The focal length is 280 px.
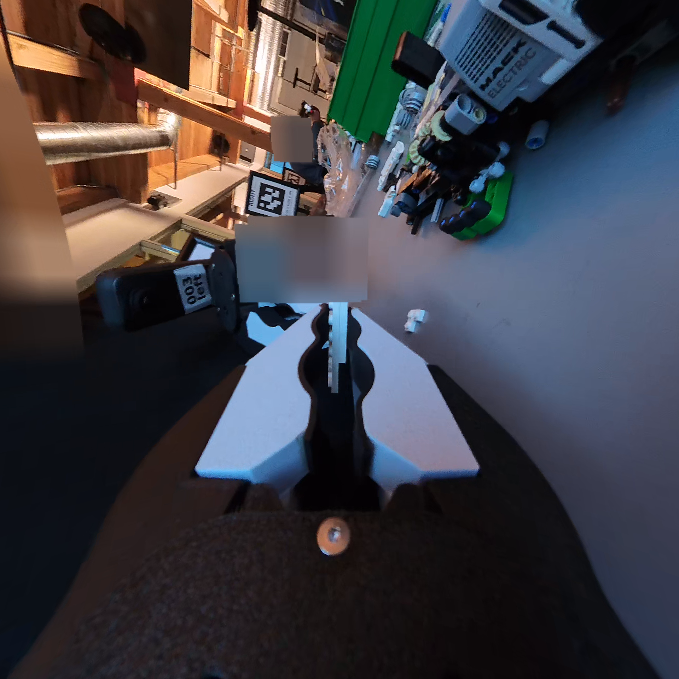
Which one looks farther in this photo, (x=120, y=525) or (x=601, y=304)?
(x=601, y=304)

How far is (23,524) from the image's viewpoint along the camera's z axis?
0.609 feet

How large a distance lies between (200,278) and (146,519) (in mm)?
235

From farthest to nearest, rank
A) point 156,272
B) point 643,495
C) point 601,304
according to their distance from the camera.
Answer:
point 156,272 → point 601,304 → point 643,495

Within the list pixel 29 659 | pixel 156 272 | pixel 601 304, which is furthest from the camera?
pixel 156 272

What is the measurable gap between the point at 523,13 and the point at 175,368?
0.33 meters

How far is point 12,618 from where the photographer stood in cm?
16.1

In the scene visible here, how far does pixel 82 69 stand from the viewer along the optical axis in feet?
8.86

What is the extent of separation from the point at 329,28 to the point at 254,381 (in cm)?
171.5

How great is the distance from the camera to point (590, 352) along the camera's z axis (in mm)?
89

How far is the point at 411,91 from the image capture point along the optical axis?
0.34 meters

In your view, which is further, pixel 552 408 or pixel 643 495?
pixel 552 408

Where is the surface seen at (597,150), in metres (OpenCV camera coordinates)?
(0.095, -0.069, 0.105)

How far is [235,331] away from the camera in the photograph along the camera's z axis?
252 mm

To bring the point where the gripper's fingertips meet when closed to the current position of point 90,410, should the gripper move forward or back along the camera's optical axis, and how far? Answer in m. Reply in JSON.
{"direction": "forward", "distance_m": 0.085}

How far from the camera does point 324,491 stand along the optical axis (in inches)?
9.18

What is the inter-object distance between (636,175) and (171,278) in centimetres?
26.9

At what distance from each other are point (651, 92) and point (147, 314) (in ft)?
0.93

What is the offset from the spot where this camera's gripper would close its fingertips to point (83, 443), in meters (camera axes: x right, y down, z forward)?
(-0.198, 0.096, 0.069)

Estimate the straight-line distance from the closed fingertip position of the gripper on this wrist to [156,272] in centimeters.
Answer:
15.8

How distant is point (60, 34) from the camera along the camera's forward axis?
2.64 meters

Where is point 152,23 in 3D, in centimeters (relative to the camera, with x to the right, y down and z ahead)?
(-189.5, -320.4, 288.9)

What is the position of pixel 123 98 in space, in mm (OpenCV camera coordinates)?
(-2363, -2638, 3113)

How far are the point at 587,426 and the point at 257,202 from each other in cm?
191.0

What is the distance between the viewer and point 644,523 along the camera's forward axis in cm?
6.8

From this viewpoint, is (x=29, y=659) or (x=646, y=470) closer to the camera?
(x=29, y=659)

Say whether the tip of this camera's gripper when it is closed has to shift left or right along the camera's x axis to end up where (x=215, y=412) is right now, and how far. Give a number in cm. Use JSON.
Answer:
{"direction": "left", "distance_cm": 3.3}
